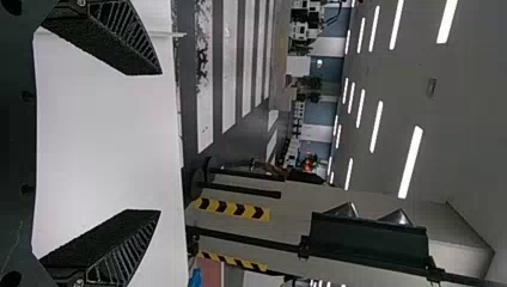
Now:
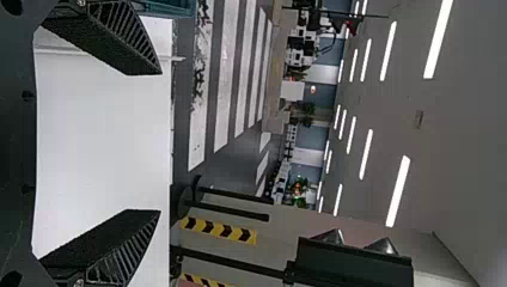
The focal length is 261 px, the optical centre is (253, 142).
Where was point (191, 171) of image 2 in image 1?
[201, 153]
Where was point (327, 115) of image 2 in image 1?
[334, 89]
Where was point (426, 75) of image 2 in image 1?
[439, 41]
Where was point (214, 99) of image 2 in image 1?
[219, 80]
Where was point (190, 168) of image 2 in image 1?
[200, 149]
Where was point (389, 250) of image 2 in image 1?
[402, 221]
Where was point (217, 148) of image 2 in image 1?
[225, 129]
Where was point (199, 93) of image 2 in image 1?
[203, 74]
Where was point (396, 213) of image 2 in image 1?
[409, 184]
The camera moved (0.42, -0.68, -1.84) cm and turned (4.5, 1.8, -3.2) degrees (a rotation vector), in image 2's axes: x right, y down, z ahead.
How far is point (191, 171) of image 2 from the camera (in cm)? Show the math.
Same point in image 1: (201, 153)
Lens distortion: small
Without the rotation = (201, 153) rotated by (-4.5, -1.8, 3.2) degrees = (191, 171)
Parallax in x = 191 - 191 = 0 px, too small to triangulate
Estimated depth ~ 277.1 cm
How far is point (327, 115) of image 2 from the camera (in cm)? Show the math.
Same point in image 1: (334, 89)
Lens distortion: small
Without the rotation = (334, 89) rotated by (-4.5, -1.8, 3.2) degrees = (326, 115)
Parallax in x = 326 - 327 = -1 px, too small to triangulate
Estimated depth ~ 1447.2 cm
